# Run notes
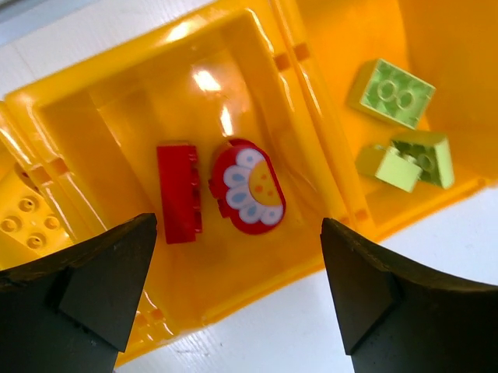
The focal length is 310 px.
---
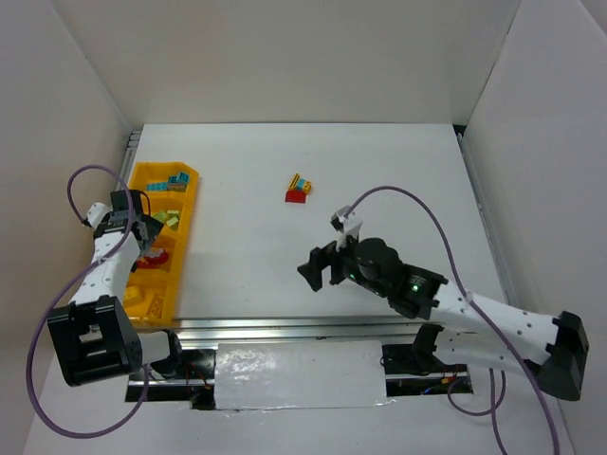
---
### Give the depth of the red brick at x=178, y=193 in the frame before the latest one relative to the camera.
7.6 inches.

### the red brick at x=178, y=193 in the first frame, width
0.9 inches.

